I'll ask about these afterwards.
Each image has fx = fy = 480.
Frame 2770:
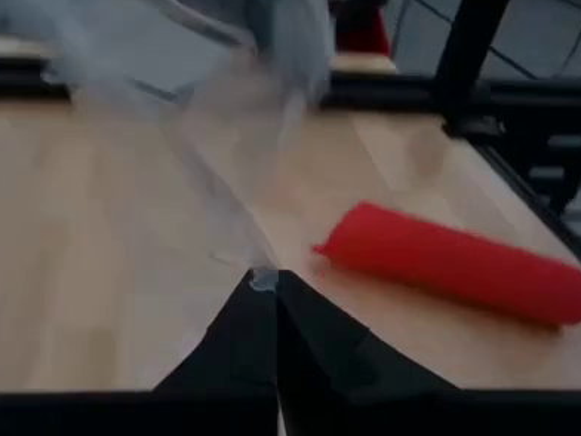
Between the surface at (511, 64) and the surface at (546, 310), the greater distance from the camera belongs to the surface at (511, 64).
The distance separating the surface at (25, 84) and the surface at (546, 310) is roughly 49.0 centimetres.
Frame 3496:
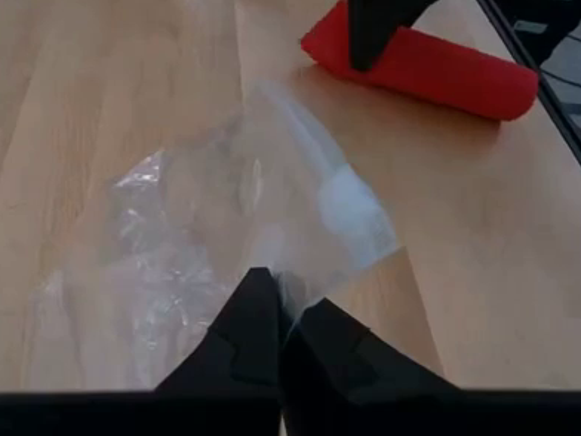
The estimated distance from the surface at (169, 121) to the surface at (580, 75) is 241.1 centimetres.
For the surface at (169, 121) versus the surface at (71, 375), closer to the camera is the surface at (71, 375).
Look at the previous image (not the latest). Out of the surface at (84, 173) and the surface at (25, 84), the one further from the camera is the surface at (25, 84).
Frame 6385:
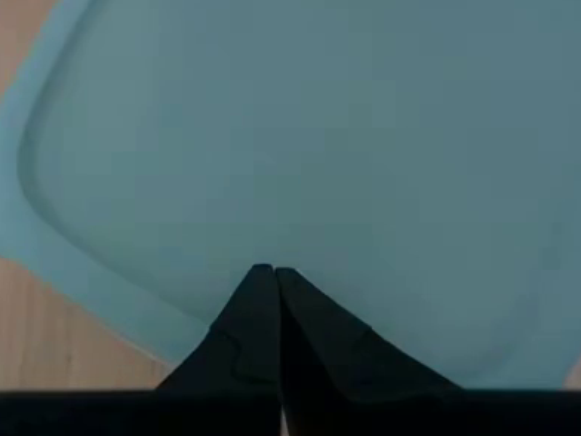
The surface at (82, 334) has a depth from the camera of 16.4 centimetres.
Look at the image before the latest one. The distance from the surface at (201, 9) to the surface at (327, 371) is 34.9 centimetres.
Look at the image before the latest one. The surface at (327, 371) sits 6.7 centimetres from the camera.
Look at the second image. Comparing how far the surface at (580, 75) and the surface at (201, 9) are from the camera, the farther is the surface at (580, 75).
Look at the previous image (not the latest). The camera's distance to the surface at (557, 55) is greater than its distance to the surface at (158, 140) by 200.1 centimetres.
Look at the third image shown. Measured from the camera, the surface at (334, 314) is 8.4 centimetres away.
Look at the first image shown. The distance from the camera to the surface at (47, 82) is 46.5 centimetres.
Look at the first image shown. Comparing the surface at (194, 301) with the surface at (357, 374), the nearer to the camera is the surface at (357, 374).
